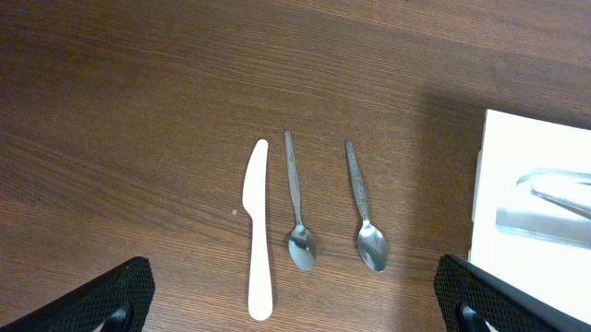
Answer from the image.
left or right to line up w/ the white knife at <253, 190>? left
Determine the left-right offset of the steel spoon at <372, 244> from the fingertips. 76mm to the right
What is the distance between the camera and the white knife at <253, 190>? 304mm
